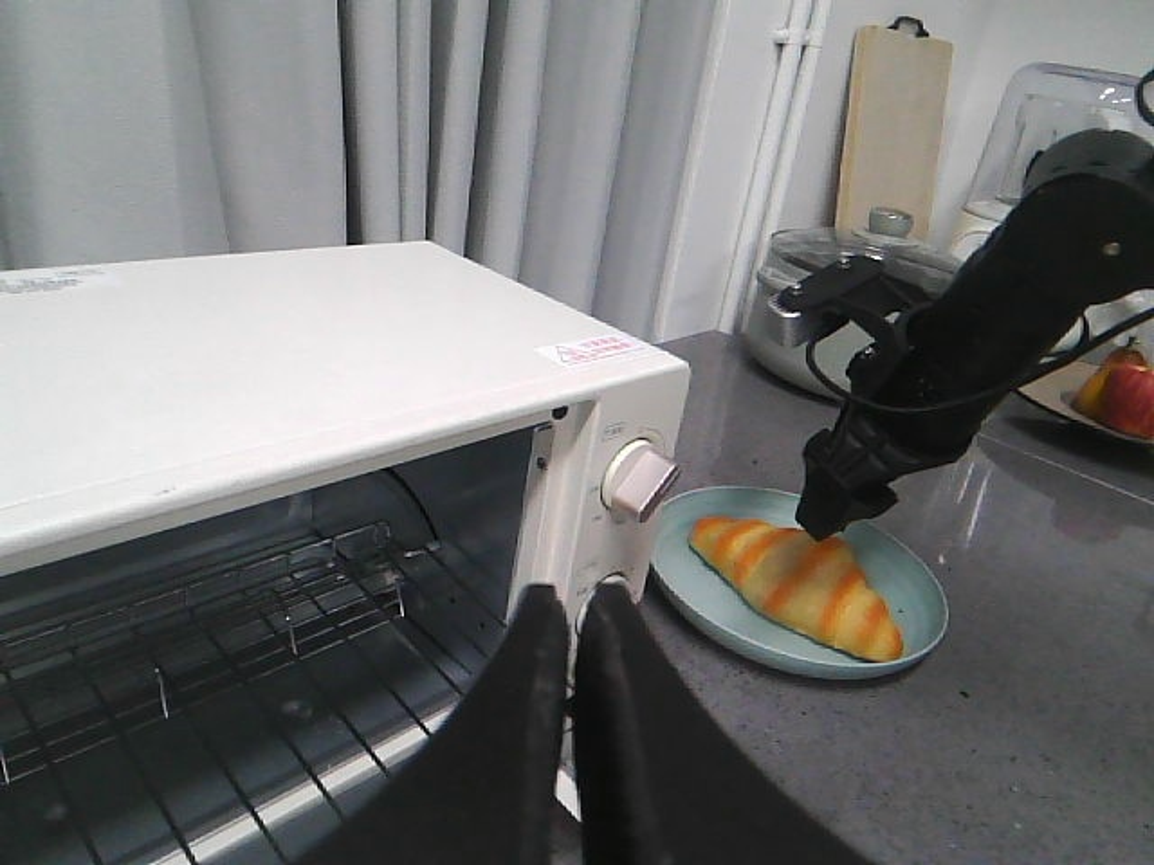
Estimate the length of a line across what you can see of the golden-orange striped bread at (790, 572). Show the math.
True size ≈ 13.9 cm
Edge pixels: (692, 528), (891, 618)
Size in pixels = √((891 − 692)² + (618 − 528)²) = 218 px
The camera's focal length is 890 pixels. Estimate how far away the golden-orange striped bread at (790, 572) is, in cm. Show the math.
Distance from the camera = focal length × true size ÷ size in pixels = 890 × 13.9 ÷ 218 = 56.7 cm
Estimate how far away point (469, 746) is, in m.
0.07
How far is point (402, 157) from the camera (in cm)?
71.8
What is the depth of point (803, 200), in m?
1.16
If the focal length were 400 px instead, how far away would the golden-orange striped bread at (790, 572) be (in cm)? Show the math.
Distance from the camera = focal length × true size ÷ size in pixels = 400 × 13.9 ÷ 218 = 25.5 cm
